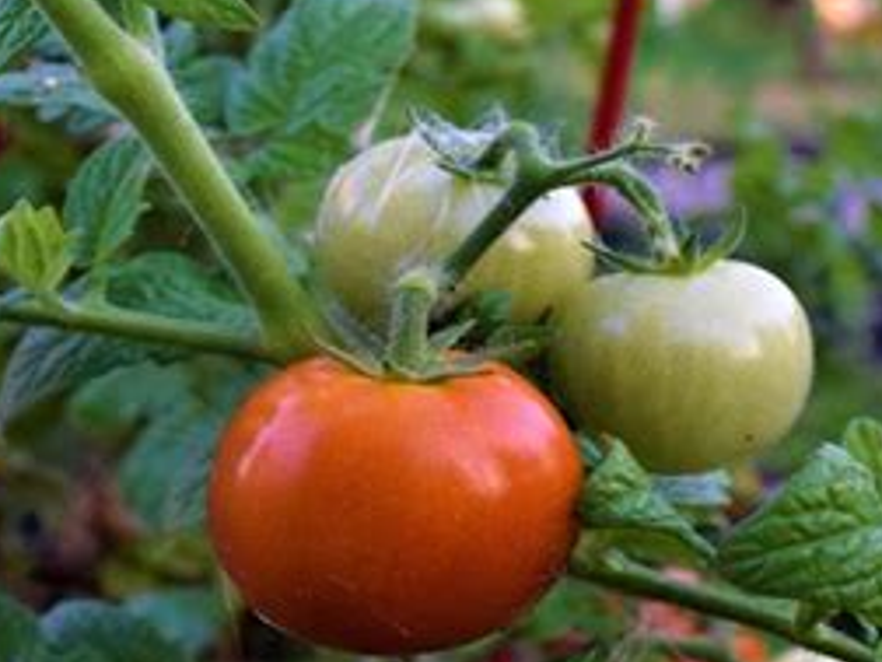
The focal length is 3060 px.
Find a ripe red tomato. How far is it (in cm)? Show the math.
Location: (393, 506)
Edges: (211, 509), (575, 502)
Apparent span = √((575 − 211)² + (509 − 502)²) = 364 px
True span ≈ 6.6 cm
Distance from the camera = focal length × true span ÷ apparent span = 3060 × 6.6 ÷ 364 = 55.5 cm
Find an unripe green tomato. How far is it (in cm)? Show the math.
Location: (435, 225)
Edges: (320, 215), (593, 257)
Apparent span = √((593 − 320)² + (257 − 215)²) = 276 px
True span ≈ 5.3 cm
Distance from the camera = focal length × true span ÷ apparent span = 3060 × 5.3 ÷ 276 = 58.8 cm
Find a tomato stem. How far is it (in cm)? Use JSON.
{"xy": [71, 320], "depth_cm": 60.5}
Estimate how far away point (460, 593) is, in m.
0.56
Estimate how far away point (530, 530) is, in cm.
55.7
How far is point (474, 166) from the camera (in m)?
0.57
